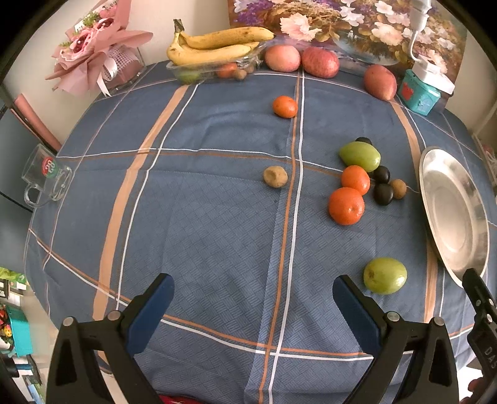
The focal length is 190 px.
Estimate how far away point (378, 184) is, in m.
0.195
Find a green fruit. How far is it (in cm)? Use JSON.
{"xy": [385, 275], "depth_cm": 14.5}
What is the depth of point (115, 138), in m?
0.280
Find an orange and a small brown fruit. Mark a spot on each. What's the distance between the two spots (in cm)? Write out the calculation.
Orange: pixel (345, 204), depth ≈ 17.4 cm
Small brown fruit: pixel (275, 176), depth ≈ 20.2 cm
Offset across the image ≈ 7.5 cm
Depth offset = 20.2 - 17.4 = 2.8 cm
Distance = √(offset across the image² + depth offset²) = √(7.5² + 2.8²) = 8.0 cm
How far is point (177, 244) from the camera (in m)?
0.202
